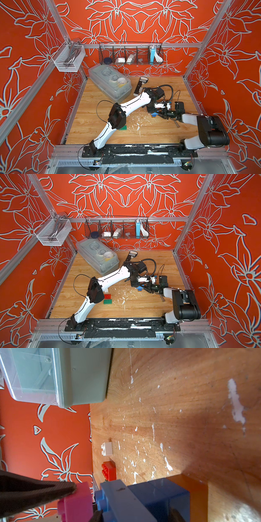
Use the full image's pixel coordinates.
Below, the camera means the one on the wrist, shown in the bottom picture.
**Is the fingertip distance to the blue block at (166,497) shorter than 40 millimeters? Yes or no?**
yes

